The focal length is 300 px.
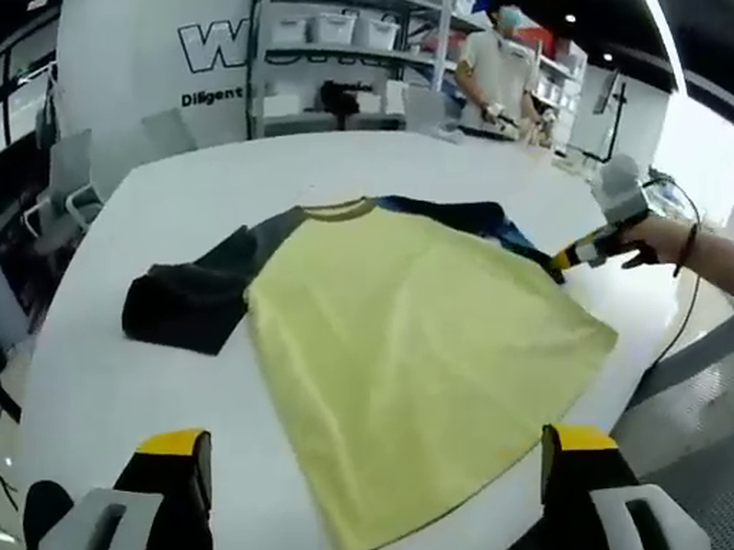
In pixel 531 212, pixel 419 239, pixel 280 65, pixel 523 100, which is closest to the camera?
pixel 419 239

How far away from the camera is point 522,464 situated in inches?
6.87

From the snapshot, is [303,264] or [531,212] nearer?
[303,264]

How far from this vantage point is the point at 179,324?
0.258 metres

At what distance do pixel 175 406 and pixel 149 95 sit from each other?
8.626 feet

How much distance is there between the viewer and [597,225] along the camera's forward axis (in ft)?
1.997

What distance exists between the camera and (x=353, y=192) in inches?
22.22

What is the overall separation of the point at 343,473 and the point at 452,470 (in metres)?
0.075

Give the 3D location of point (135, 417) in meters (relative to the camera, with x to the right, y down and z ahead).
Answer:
(-0.195, 0.114, 0.177)

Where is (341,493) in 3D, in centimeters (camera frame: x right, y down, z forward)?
(-1.7, 13.8, 15.6)

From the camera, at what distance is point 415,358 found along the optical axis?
25.3cm

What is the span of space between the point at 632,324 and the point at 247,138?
9.079ft

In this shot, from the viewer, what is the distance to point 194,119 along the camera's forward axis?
1.988 meters

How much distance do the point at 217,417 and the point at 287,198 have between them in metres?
0.416

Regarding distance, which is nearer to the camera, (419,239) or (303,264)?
(303,264)

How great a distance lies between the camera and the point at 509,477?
0.167 metres

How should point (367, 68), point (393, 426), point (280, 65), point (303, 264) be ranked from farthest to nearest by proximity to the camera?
point (367, 68)
point (280, 65)
point (303, 264)
point (393, 426)

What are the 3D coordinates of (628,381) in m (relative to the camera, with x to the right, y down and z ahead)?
(0.295, 0.114, 0.231)

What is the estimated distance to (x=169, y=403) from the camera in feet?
0.643

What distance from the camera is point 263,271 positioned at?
33.9cm

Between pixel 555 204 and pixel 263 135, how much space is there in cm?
190.0

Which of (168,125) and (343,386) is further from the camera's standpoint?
(168,125)

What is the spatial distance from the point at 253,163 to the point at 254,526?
771mm
